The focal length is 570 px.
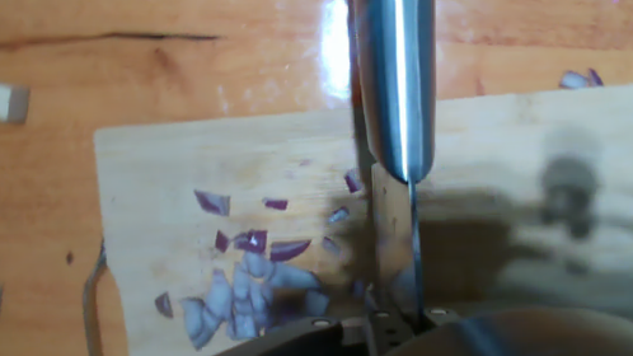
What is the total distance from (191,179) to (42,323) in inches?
5.49

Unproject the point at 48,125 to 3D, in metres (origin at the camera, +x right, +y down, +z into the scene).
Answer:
(-0.163, -0.032, 0.344)

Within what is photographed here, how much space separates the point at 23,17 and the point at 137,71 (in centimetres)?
7.7

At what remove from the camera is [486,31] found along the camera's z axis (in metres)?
0.324

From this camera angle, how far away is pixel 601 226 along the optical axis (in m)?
0.313

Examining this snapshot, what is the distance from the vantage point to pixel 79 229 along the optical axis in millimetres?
349

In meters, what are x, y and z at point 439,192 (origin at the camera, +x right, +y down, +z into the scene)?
(0.067, 0.008, 0.316)

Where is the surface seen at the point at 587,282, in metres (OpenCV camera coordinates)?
(0.145, 0.056, 0.316)

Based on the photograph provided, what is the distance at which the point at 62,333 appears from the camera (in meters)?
0.357

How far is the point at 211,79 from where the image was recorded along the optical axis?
335 millimetres

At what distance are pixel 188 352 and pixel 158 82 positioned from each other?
160 millimetres

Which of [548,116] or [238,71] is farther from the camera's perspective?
[238,71]

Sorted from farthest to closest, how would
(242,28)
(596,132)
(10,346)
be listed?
(10,346) → (242,28) → (596,132)

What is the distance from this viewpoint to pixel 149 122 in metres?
0.340

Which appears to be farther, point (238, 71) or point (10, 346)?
point (10, 346)

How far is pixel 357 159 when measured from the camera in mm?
318

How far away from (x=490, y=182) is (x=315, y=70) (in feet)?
0.376

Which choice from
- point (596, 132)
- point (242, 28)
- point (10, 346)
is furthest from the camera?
point (10, 346)

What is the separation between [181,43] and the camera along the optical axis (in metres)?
0.334

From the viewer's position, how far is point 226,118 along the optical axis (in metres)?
0.321

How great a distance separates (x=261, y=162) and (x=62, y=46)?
5.54 inches

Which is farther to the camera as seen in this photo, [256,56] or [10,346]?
[10,346]

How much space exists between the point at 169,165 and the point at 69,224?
0.081 m
